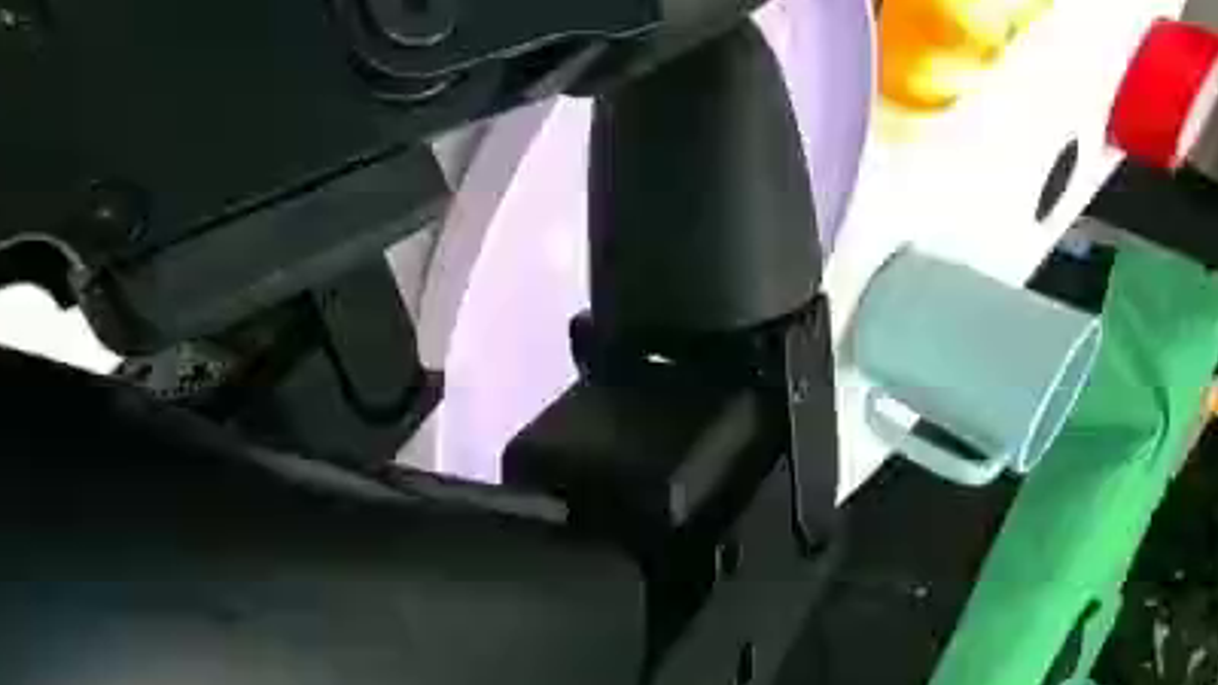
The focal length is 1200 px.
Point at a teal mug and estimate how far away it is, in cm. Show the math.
Location: (972, 363)
Edge pixels: (850, 329), (1068, 416)
Span in pixels = sqrt((1068 - 850)^2 + (416 - 329)^2) = 235 px
True span ≈ 11.1 cm
Depth = focal length * true span / span in pixels = 1200 * 11.1 / 235 = 56.7 cm
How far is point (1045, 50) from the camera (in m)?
0.61
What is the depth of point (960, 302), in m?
0.53
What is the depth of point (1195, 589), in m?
3.80
